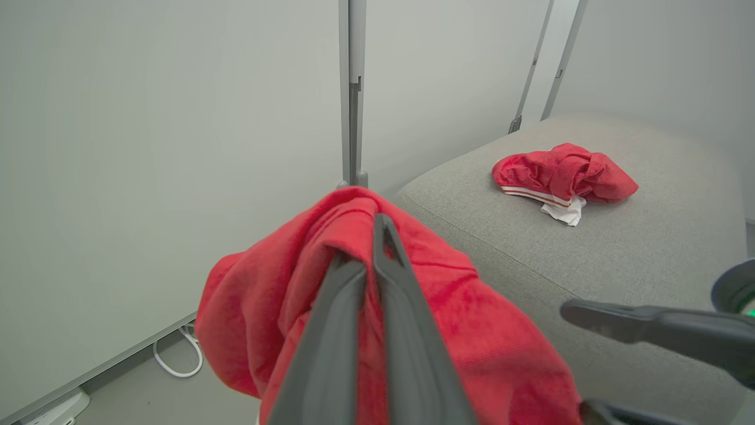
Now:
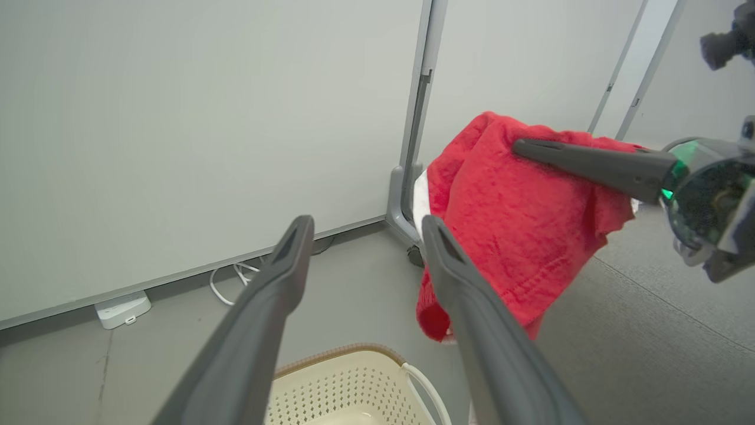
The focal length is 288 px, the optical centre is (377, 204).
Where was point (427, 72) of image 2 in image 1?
[356, 79]
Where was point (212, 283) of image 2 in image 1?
[157, 354]
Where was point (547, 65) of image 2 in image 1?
[475, 50]
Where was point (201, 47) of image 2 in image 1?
[66, 104]
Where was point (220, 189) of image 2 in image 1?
[137, 258]
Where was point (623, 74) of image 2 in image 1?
[546, 46]
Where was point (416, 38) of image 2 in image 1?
[337, 44]
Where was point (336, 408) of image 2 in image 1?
out of view
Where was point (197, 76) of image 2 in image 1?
[70, 140]
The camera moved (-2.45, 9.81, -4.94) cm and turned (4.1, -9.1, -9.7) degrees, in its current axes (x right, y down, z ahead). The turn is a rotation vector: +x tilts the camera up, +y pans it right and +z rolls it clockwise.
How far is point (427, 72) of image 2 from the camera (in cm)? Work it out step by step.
In image 1: (356, 79)
Lens distortion: small
Without the rotation = (356, 79) rotated by (-4.1, 9.1, 9.7) degrees = (421, 104)
Parallax in y = 104 − 72 = 32 px
Pixels from centre = 104 − 204 = -100 px
Depth = (focal length × move down − pixels from centre × move ahead) ÷ parallax = (288 × 9.81 − (-100) × (-4.94)) ÷ 32 = (2825.28 − 494) ÷ 32 = 2331.28 ÷ 32 = 72.9 cm
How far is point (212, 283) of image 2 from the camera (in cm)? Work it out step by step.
In image 1: (157, 354)
Lens distortion: too large to triangulate
Depth by eye ≈ 70.5 cm
